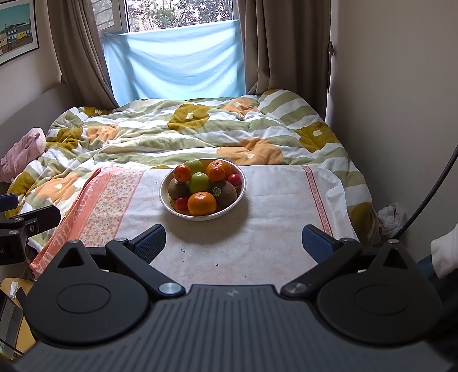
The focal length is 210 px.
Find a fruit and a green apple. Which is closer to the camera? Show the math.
Fruit: pixel (201, 203), depth ≈ 42.1 cm
Green apple: pixel (199, 182), depth ≈ 46.8 cm
Compare the depths: 42.1 < 46.8
Closer to the camera: fruit
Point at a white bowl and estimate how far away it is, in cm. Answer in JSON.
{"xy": [164, 197], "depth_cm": 47.5}
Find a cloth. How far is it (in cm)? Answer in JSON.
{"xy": [285, 36], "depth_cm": 112.7}
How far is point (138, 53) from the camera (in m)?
1.425
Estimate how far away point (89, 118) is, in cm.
128.7
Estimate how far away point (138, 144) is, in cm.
102.7
